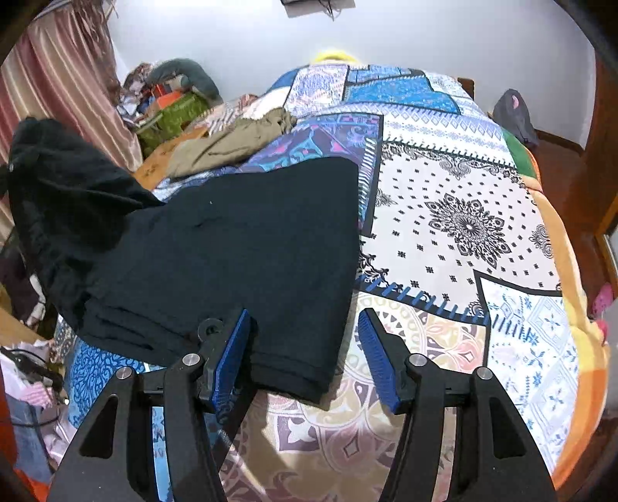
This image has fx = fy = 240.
Tell me the distance from the camera to the surface at (127, 348).
Answer:
~12.8 cm.
Tell me the distance from the camera to the surface at (175, 300).
Answer:
~14.4 cm.
Tell me the distance from the camera to the surface at (396, 206).
Answer:
~22.0 cm.
Tell me the distance from the camera to the surface at (314, 59).
Answer:
~114.6 cm.
Tell me the distance from the camera to the surface at (379, 322).
Answer:
~10.1 cm.
Tell me the distance from the camera to the surface at (324, 52).
Answer:
~108.6 cm.
